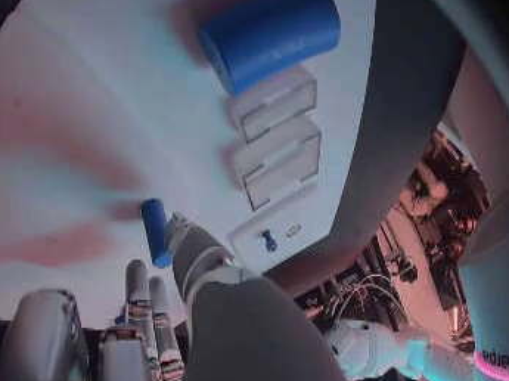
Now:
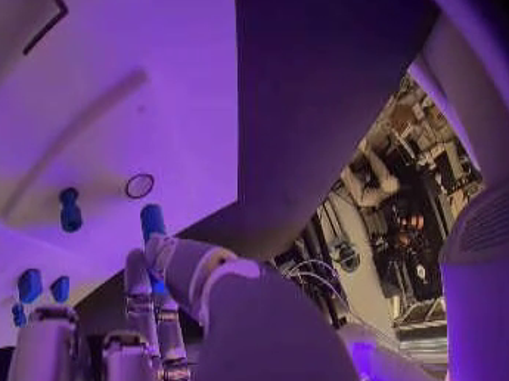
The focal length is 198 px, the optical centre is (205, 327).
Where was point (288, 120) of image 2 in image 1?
[363, 188]
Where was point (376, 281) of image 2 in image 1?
[434, 292]
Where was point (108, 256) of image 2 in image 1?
[255, 267]
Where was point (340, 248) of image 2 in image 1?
[396, 262]
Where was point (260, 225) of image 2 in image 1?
[337, 247]
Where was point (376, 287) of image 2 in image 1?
[435, 298]
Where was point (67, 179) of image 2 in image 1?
[270, 222]
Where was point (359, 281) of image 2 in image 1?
[417, 292]
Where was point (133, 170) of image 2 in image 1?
[294, 220]
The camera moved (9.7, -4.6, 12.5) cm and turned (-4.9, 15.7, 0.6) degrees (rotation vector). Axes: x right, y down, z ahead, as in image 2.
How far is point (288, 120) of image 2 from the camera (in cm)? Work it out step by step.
Match in image 1: (363, 188)
Lens distortion: too large to triangulate
Estimated depth ≈ 12.5 cm
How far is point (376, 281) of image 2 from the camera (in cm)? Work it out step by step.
Match in image 1: (434, 292)
Lens distortion: too large to triangulate
Estimated depth ≈ 191.0 cm
